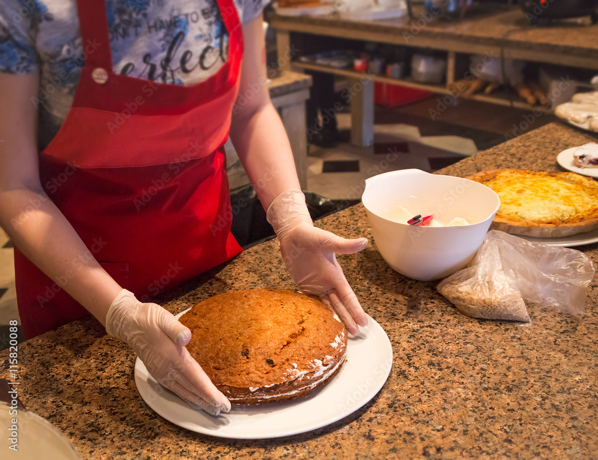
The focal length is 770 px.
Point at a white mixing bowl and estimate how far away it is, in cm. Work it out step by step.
Location: (426, 201)
Edge pixels: (367, 212), (488, 228)
Span in the image = √((488 - 367)² + (228 - 212)²) = 122 px
True span ≈ 18.9 cm
Depth = focal length × true span / span in the image = 770 × 18.9 / 122 = 119.3 cm
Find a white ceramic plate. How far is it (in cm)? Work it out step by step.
Location: (285, 414)
Edge pixels: (167, 419), (389, 372)
Span in the image = √((389 - 167)² + (419 - 372)²) = 227 px
True span ≈ 28.5 cm
Depth = focal length × true span / span in the image = 770 × 28.5 / 227 = 96.7 cm
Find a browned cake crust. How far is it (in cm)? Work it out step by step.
Location: (266, 344)
Edge pixels: (192, 337), (346, 350)
Span in the image = √((346 - 192)² + (350 - 337)²) = 155 px
True span ≈ 20.0 cm
Depth = focal length × true span / span in the image = 770 × 20.0 / 155 = 99.4 cm
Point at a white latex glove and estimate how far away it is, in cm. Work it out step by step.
Location: (315, 256)
Edge pixels: (278, 195), (358, 332)
Span in the image = √((358 - 278)² + (332 - 195)²) = 159 px
True span ≈ 23.4 cm
Depth = focal length × true span / span in the image = 770 × 23.4 / 159 = 113.3 cm
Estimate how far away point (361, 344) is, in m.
1.05
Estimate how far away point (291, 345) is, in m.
0.99
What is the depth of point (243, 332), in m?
1.00
